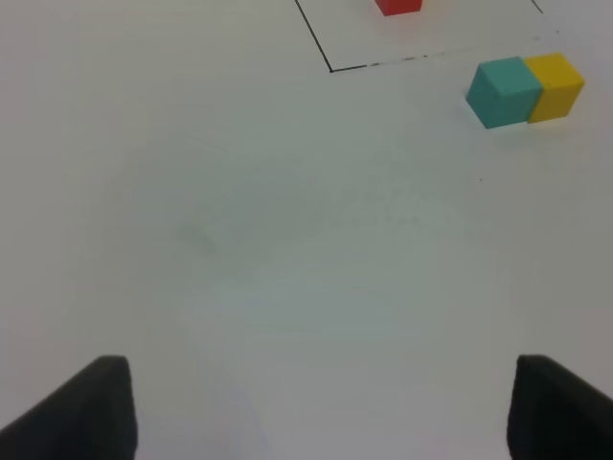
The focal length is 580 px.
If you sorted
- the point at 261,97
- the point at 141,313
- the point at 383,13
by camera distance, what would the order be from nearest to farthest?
the point at 141,313, the point at 261,97, the point at 383,13

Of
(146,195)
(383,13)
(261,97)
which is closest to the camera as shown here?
(146,195)

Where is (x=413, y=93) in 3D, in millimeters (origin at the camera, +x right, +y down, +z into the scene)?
(85, -105, 461)

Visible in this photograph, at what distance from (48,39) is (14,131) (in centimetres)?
10.3

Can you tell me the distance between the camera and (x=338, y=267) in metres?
0.369

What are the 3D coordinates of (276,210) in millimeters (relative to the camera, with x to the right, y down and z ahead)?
(-20, -11, 392)

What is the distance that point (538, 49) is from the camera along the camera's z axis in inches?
19.54

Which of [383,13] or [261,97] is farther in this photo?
[383,13]

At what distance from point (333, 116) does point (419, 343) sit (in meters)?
0.189

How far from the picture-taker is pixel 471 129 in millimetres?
440

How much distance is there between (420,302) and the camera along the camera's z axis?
1.170 feet

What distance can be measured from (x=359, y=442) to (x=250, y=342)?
82mm

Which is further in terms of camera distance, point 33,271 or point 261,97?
point 261,97

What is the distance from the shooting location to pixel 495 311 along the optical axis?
355 mm

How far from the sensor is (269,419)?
314 millimetres

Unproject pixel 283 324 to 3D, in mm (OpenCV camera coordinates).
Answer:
(-13, 58, 345)

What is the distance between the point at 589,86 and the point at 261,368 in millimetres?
348

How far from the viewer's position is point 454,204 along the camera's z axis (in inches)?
15.76

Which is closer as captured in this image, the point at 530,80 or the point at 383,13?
the point at 530,80

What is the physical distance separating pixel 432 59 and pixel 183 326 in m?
0.300

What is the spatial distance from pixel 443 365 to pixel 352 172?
14.9 cm

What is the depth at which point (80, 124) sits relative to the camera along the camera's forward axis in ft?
1.412

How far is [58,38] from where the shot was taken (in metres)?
0.484
